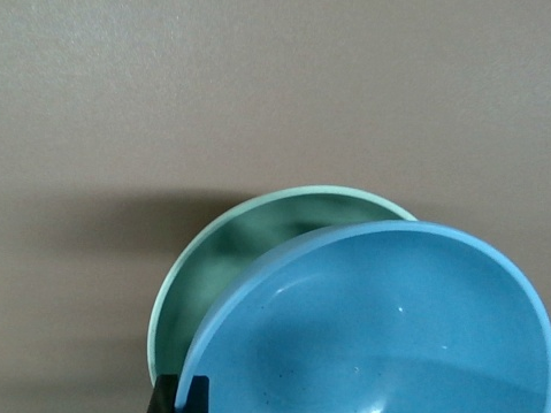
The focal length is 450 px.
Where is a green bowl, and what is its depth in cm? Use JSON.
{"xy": [266, 221], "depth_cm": 19.2}
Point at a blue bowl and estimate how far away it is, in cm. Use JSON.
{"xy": [388, 344], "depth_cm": 18.3}
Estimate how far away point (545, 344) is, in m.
0.150
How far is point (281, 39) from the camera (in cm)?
20.6
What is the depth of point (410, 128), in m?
0.223
